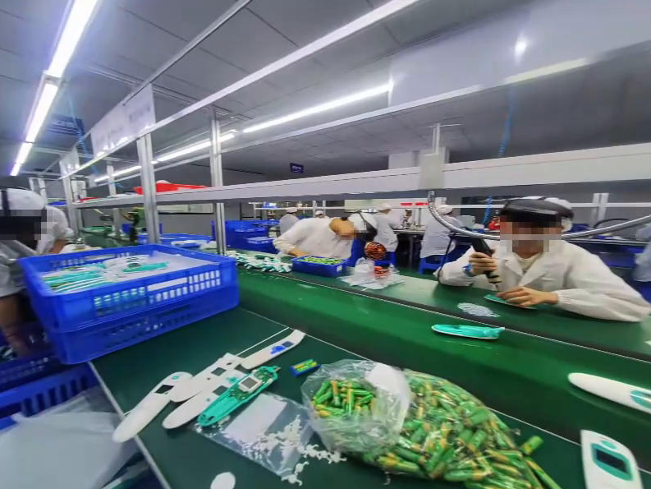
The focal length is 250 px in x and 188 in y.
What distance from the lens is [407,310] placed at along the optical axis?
2.635 ft

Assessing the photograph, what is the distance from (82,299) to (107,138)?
128.4cm

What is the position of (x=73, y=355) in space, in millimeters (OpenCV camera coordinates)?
(-492, 286, 472)

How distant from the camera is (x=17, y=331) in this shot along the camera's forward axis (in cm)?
97.7

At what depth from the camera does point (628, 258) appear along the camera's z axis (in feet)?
11.68

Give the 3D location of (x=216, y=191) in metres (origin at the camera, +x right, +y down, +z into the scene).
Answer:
(-0.489, -0.313, 1.085)

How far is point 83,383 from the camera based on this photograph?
54.6cm

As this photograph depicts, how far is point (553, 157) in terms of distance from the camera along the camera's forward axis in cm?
38.0

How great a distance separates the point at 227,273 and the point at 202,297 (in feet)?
0.34

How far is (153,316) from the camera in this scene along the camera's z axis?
1.937 ft

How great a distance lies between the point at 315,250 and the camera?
1.72 meters

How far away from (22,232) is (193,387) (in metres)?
1.14

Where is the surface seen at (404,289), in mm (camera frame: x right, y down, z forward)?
(317, 243, 1077)

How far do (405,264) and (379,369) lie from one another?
444.7cm

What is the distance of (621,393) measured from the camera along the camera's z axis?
1.493ft

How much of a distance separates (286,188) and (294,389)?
1106mm

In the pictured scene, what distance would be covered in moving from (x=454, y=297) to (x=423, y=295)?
0.442 feet

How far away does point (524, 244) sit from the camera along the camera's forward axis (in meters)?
0.95
